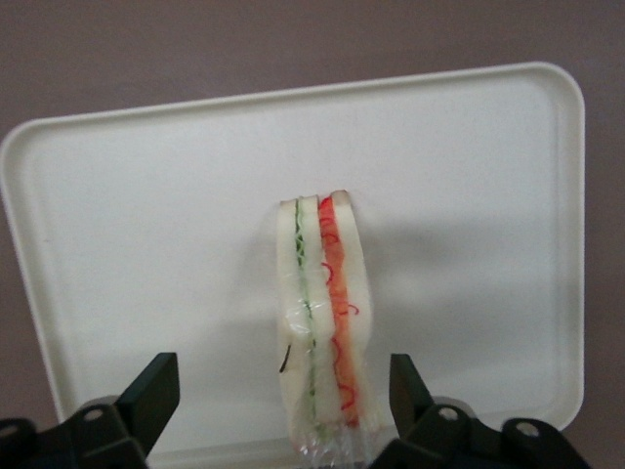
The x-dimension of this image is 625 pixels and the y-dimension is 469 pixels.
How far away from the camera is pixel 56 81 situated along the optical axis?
0.793 ft

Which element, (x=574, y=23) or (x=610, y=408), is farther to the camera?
(x=610, y=408)

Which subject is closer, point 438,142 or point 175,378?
point 175,378

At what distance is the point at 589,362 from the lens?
0.280 m

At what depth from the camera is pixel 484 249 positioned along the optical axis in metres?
0.265

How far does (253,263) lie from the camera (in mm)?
263

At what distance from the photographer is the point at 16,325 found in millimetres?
268

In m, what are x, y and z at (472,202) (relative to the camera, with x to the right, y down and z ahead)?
(0.108, -0.025, 0.259)

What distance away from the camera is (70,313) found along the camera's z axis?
0.265 m

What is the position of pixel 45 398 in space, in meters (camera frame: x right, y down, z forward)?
(-0.198, 0.116, 0.277)

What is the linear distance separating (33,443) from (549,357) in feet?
1.010

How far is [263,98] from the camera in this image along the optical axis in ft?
0.799

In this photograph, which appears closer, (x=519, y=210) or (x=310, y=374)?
(x=310, y=374)

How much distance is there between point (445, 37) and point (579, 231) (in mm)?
161

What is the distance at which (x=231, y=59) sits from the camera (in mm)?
242

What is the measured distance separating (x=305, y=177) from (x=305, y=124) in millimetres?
34

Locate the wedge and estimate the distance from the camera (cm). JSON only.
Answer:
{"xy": [321, 331], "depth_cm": 21.2}

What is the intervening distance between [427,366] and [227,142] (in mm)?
213
